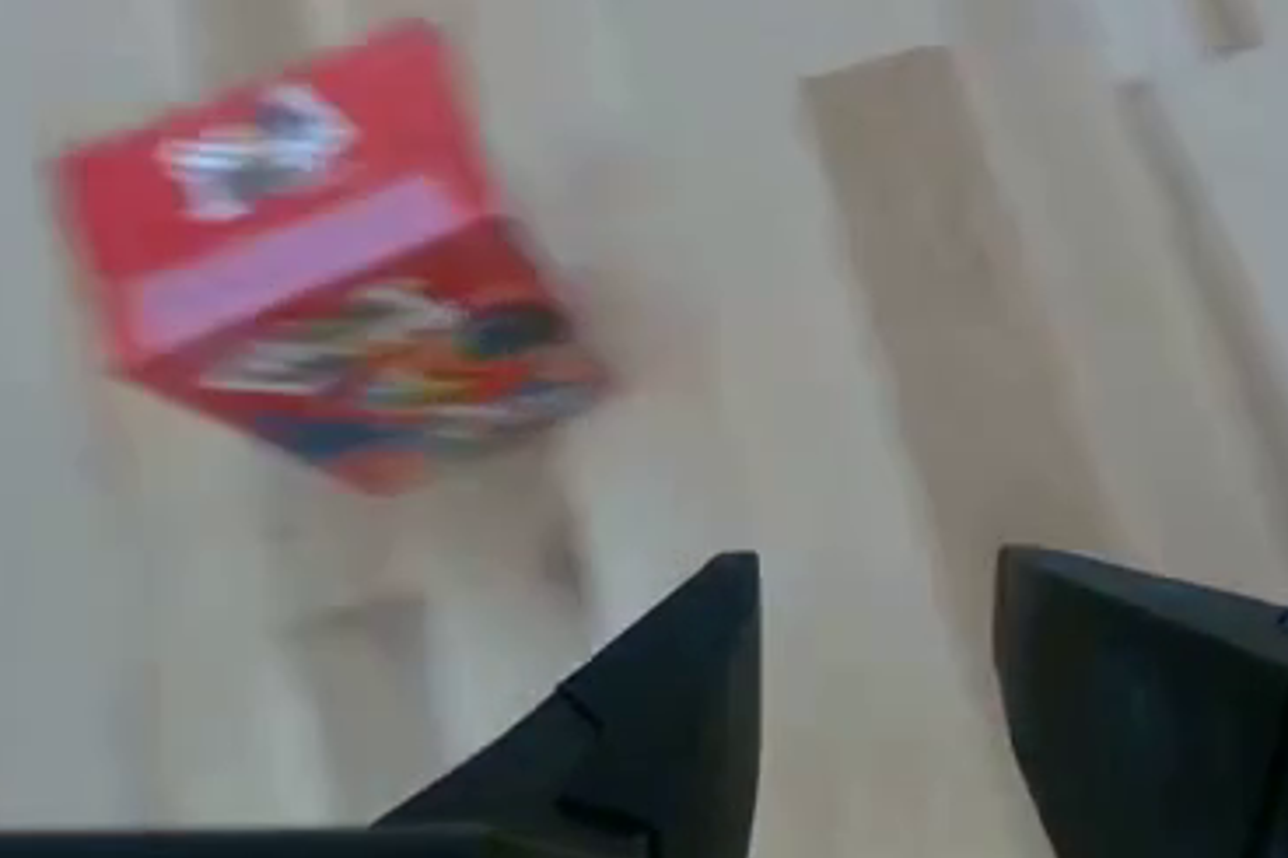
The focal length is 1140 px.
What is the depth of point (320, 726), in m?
0.286
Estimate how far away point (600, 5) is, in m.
0.336
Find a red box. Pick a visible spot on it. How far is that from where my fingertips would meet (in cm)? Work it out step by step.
Where the fingertips would meet: at (875, 604), depth ~ 11.0 cm
Red box: at (327, 306), depth ~ 19.6 cm
Forward = object depth - fingertip depth = 19.6 - 11.0 = 8.6 cm
Right of the fingertips ~ -8.7 cm
Down from the fingertips ~ -3.6 cm
Total distance = sqrt(forward**2 + right**2 + down**2) = sqrt(8.6**2 + (-8.7)**2 + (-3.6)**2) = 12.8 cm
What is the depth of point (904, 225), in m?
0.319
